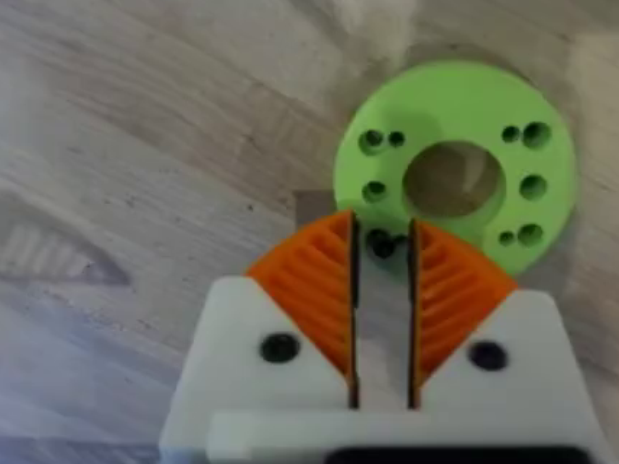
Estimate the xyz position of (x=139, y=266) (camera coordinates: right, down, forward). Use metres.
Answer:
(-0.075, 0.015, 0.249)

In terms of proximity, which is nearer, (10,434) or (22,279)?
(22,279)

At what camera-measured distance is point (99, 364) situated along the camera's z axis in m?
0.27

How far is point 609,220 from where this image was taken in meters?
0.20

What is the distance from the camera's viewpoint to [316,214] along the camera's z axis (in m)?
0.23

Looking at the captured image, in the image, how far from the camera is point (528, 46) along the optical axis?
18.6 centimetres

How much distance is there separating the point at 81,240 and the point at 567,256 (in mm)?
212

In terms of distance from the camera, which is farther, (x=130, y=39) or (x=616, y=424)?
(x=616, y=424)

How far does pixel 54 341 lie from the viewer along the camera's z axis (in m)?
0.27

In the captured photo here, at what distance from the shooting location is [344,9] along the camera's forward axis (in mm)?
193

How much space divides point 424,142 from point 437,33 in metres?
0.04

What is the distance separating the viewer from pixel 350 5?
192mm

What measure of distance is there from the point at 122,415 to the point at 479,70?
0.24m

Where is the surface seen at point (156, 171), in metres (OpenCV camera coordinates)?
(-0.063, -0.026, 0.230)

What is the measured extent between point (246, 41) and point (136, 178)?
2.97 inches

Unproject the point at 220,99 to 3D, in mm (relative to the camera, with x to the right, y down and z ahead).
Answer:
(-35, -53, 214)

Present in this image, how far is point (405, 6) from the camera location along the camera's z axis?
18.9 cm

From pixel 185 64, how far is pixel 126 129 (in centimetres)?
3.8

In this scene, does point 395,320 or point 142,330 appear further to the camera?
point 142,330

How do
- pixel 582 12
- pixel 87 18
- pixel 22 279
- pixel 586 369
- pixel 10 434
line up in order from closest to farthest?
pixel 582 12, pixel 87 18, pixel 586 369, pixel 22 279, pixel 10 434

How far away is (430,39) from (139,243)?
0.495ft

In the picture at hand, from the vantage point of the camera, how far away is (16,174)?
0.24 m

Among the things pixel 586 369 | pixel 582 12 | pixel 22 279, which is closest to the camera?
pixel 582 12
